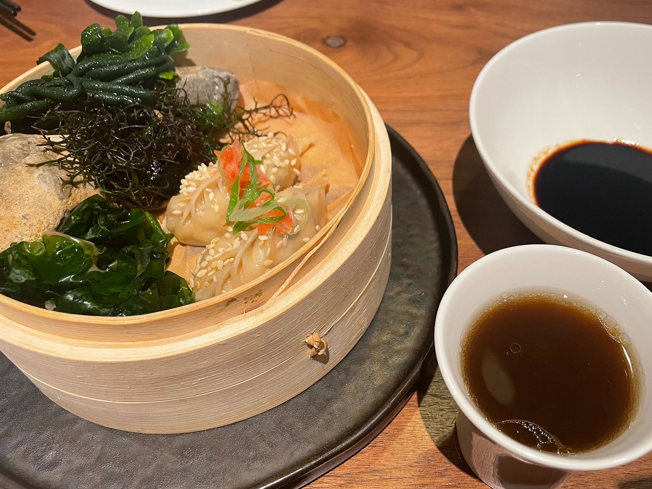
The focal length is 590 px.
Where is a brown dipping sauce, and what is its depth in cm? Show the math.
Location: (549, 372)
Opposite edges: (471, 324), (630, 420)
Size in pixels = √((630 − 471)² + (420 − 324)²) = 186 px
Physical size ≈ 6.6 cm
Distance from the camera = focal length × physical size / size in pixels = 590 × 6.6 / 186 = 20.9 cm
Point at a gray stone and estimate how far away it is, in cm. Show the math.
Location: (209, 85)
Opposite edges: (179, 77), (239, 92)
Size in pixels = √((239 − 179)² + (92 − 77)²) = 62 px
Physical size ≈ 3.1 cm
Distance from the camera = focal length × physical size / size in pixels = 590 × 3.1 / 62 = 29.5 cm
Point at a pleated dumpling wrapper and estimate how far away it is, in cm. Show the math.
Location: (215, 192)
Opposite edges: (168, 229), (304, 139)
Size in pixels = √((304 − 168)² + (229 − 139)²) = 163 px
Physical size ≈ 7.4 cm
Distance from the camera = focal length × physical size / size in pixels = 590 × 7.4 / 163 = 26.8 cm
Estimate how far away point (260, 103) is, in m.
0.320
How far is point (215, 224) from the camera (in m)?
0.266
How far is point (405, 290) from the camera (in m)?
0.269
